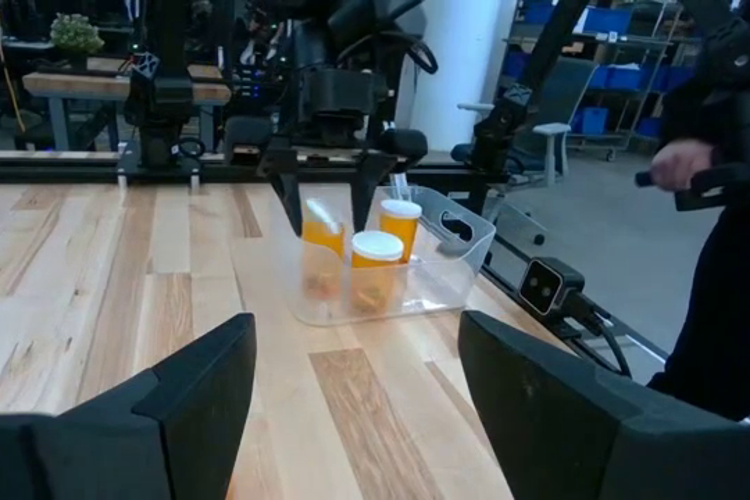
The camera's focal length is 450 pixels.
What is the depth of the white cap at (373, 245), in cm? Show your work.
True span ≈ 4.5 cm
Edges: (353, 245), (403, 245)
Span in pixels = 403 − 353 = 50 px
Distance from the camera = focal length × true span / span in pixels = 450 × 4.5 / 50 = 40.5 cm
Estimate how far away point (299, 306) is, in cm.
42.2
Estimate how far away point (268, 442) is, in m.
0.28
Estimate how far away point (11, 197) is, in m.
0.60
